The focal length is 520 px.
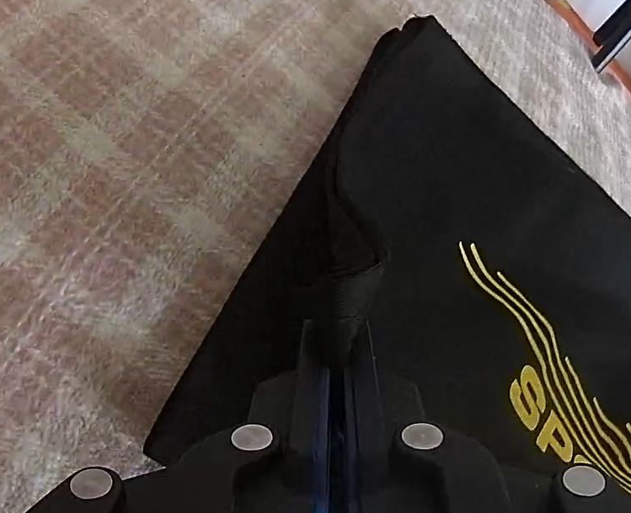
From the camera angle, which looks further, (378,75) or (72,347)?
(378,75)

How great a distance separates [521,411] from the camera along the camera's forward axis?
0.18 meters

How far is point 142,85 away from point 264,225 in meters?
0.06

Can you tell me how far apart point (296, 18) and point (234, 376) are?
150 millimetres

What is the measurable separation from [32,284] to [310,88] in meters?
0.13

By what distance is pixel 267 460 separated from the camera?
78 mm

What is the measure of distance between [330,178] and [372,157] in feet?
0.07

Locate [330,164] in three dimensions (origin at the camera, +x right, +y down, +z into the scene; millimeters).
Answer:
(5, -31, 175)

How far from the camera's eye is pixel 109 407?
0.12 m

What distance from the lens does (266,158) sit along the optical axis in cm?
16.8

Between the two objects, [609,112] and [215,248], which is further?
[609,112]

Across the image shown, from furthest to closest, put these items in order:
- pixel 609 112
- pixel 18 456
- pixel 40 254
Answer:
pixel 609 112, pixel 40 254, pixel 18 456

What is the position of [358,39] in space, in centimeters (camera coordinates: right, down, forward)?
(1.9, -9.8, 22.0)

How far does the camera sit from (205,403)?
0.411ft

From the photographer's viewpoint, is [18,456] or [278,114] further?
[278,114]

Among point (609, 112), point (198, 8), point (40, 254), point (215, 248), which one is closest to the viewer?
point (40, 254)

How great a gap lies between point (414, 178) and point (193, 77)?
0.296 feet

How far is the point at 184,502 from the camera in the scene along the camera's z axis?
0.218ft

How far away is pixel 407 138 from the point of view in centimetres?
20.0

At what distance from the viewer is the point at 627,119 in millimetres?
405

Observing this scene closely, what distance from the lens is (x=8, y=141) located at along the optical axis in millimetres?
124

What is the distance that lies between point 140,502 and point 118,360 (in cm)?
5.9

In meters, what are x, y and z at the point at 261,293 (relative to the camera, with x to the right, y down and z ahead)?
(-0.015, 0.010, 0.145)
